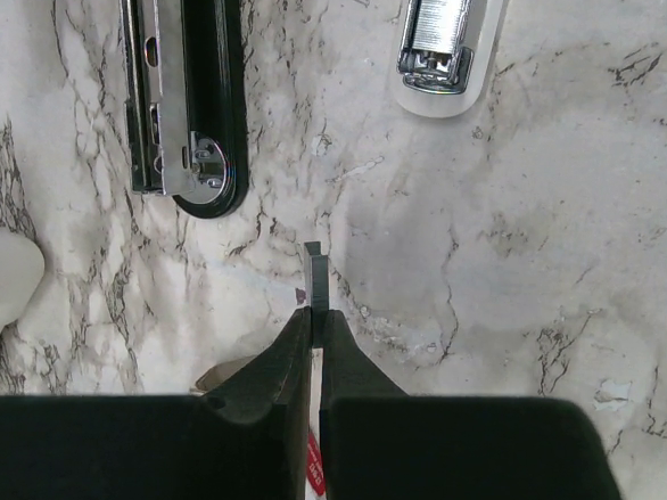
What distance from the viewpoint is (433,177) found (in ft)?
0.517

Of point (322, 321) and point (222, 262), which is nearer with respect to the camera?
point (322, 321)

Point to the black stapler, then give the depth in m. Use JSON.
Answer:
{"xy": [183, 99], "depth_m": 0.158}

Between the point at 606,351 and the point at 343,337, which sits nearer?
the point at 343,337

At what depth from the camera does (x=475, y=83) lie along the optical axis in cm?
13.7

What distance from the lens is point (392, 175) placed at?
6.40 inches

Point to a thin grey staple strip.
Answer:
(314, 270)

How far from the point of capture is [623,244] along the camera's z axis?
0.142 meters

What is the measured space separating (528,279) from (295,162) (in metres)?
0.096

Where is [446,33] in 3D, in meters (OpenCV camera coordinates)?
(0.031, -0.059, 0.121)

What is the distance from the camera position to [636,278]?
0.143 meters

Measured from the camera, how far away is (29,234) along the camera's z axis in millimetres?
237

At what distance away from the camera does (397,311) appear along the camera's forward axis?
0.576 ft

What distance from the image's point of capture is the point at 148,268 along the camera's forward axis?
8.43 inches

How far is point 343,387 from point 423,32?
9.7 cm

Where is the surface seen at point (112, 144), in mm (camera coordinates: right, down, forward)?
(-100, -48, 202)

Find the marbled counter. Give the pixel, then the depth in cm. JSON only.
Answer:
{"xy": [519, 270], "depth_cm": 15.5}

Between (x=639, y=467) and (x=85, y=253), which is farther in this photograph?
(x=85, y=253)

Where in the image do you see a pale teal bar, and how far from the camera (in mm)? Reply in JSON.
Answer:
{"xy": [445, 42], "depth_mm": 122}

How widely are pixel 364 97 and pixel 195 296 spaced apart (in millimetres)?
118
